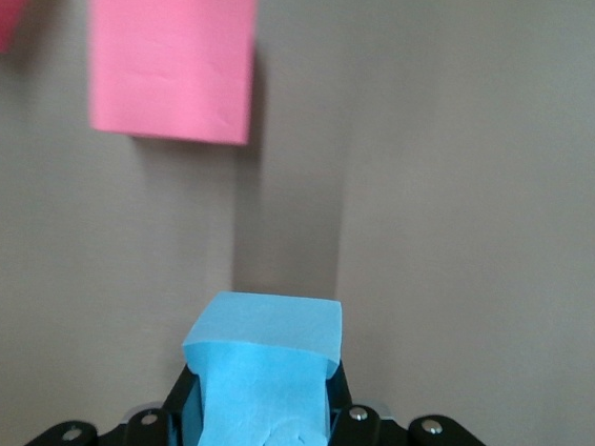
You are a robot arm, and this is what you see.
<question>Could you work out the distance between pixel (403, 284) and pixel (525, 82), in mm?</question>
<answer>Around 137mm</answer>
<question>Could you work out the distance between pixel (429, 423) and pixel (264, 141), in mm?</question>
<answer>Around 159mm</answer>
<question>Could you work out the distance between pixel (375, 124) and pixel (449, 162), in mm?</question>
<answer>Around 50mm</answer>
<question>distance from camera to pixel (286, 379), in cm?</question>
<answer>Around 13.2cm</answer>
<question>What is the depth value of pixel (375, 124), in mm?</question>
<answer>Around 228mm</answer>
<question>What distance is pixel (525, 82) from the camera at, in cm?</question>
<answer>Around 23.7cm</answer>
